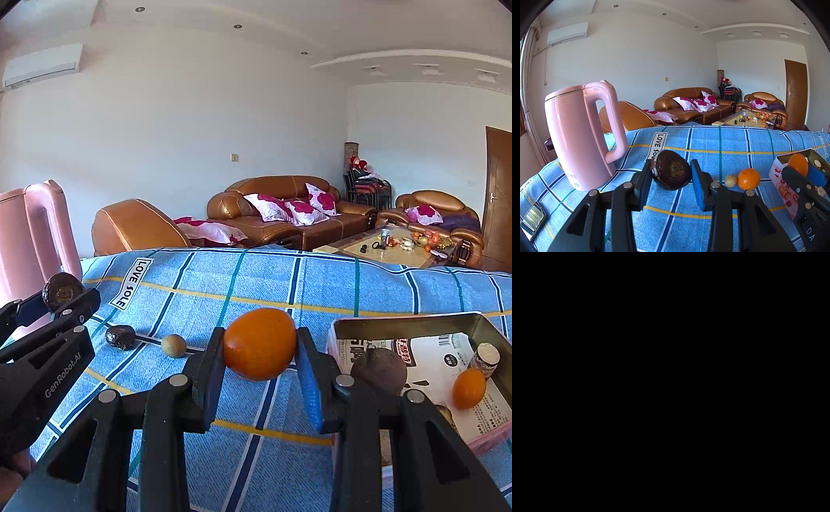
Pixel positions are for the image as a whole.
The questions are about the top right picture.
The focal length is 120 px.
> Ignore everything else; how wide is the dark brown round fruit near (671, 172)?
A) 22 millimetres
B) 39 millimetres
B
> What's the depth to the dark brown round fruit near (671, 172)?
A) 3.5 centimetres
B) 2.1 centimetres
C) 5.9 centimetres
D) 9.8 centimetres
D
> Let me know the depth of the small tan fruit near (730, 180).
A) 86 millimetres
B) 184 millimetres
B
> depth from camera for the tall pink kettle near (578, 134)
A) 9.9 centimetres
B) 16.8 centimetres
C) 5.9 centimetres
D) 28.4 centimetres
B
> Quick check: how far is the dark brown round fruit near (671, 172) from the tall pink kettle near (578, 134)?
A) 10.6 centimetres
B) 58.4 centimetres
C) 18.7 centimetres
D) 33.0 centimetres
C
